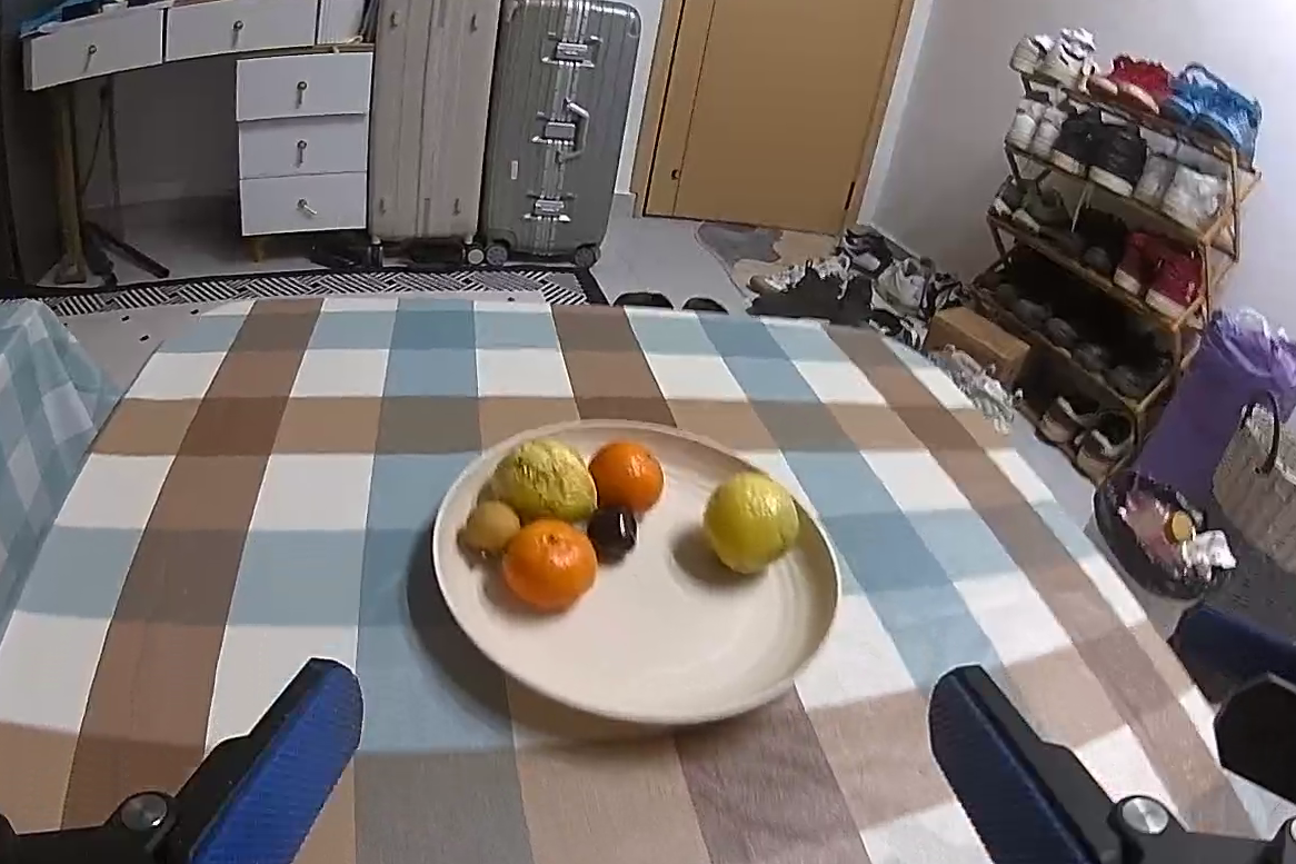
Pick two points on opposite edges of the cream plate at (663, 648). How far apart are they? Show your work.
Actual size ~ 19.5 cm
Opposite edges: (441, 506), (825, 639)
Apparent size = sqrt((825 - 441)**2 + (639 - 506)**2) = 406 px
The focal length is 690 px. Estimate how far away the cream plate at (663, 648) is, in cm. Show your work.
Distance from the camera = focal length * actual size / apparent size = 690 * 19.5 / 406 = 33.1 cm
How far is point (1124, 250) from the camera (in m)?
1.305
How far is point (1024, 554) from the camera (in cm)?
41.7
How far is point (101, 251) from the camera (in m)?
1.477
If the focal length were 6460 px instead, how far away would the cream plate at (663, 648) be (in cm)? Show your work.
Distance from the camera = focal length * actual size / apparent size = 6460 * 19.5 / 406 = 310.3 cm
